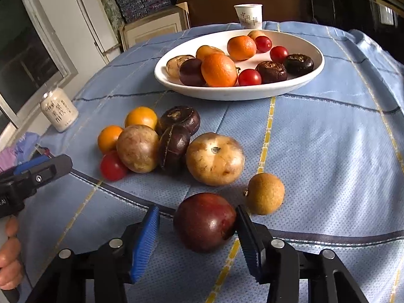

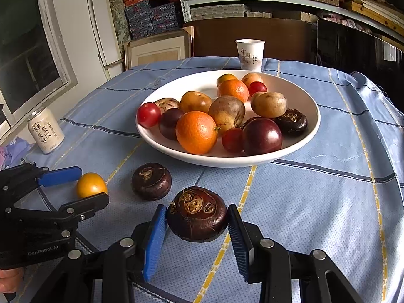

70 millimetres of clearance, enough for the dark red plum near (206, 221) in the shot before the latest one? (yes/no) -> Yes.
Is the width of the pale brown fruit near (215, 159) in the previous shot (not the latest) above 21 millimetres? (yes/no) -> Yes.
